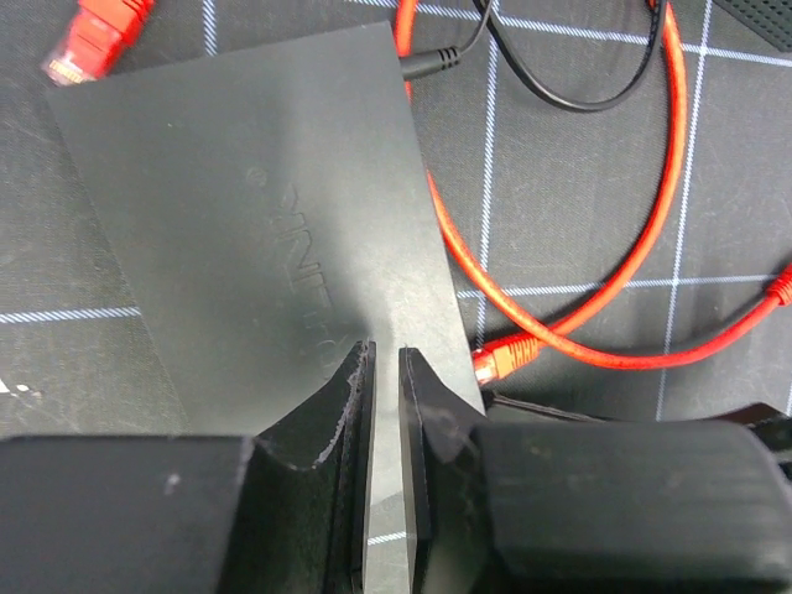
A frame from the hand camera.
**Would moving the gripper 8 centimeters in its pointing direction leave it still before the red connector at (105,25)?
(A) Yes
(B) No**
B

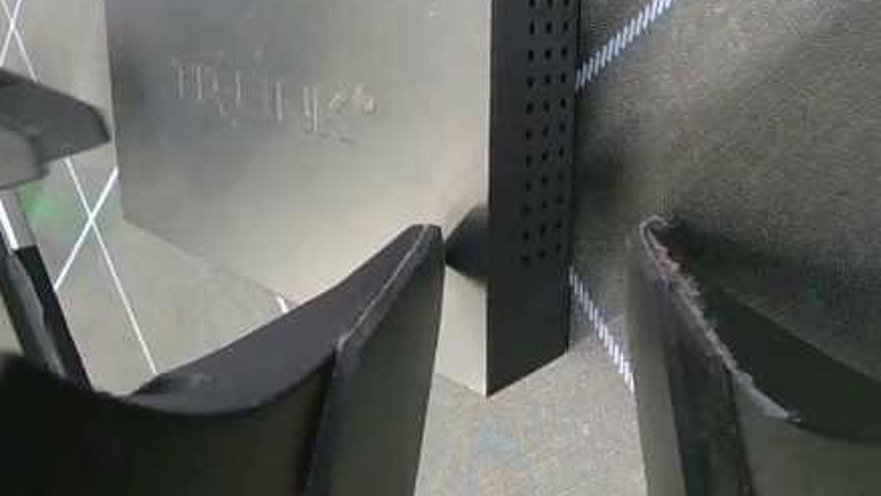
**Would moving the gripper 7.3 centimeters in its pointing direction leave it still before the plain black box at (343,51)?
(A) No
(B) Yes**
A

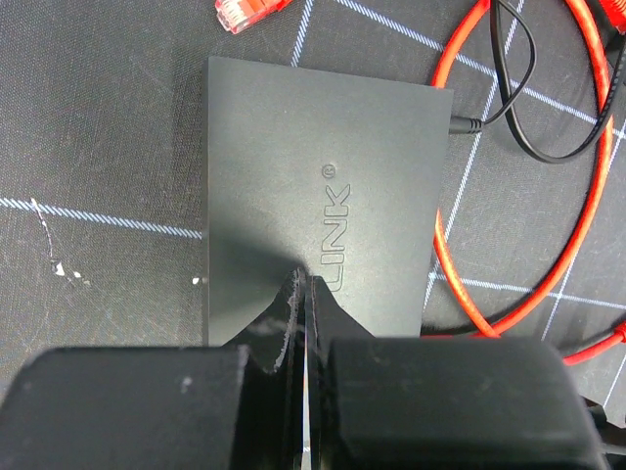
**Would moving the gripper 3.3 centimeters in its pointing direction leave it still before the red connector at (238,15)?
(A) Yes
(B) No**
A

